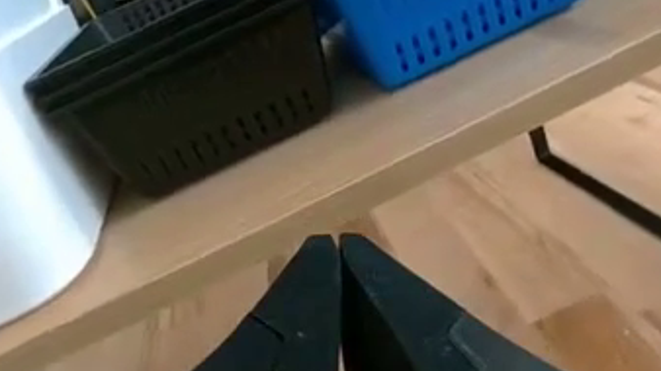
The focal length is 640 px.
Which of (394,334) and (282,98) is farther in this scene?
(282,98)

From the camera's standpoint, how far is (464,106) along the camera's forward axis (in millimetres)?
228

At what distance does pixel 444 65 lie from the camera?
0.870ft

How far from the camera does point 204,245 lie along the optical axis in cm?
21.7

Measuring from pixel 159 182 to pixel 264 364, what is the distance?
210 mm

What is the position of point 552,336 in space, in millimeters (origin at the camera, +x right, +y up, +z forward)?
(109, -75, 328)

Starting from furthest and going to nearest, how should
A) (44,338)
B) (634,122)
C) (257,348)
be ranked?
(634,122) → (44,338) → (257,348)

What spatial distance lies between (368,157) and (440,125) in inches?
1.07

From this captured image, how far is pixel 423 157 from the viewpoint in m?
0.214

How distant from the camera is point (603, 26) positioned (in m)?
0.240

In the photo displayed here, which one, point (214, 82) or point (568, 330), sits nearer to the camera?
point (214, 82)

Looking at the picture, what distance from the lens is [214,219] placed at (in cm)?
22.9

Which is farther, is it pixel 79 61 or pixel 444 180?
pixel 444 180

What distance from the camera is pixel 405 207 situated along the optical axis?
47.6 cm

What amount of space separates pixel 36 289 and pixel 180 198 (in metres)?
0.066

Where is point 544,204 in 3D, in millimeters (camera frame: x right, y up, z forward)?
(136, -11, 421)

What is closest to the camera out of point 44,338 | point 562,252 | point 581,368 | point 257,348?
point 257,348

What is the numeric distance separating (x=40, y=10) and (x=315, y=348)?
11.09 inches

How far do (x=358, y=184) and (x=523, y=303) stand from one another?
18.2cm

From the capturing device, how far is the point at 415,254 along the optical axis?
1.399 ft

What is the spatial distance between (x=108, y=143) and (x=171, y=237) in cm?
4.8

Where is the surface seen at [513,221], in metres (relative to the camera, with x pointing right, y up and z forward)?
(0.115, -0.022, 0.417)

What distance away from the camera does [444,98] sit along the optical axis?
24.0 cm
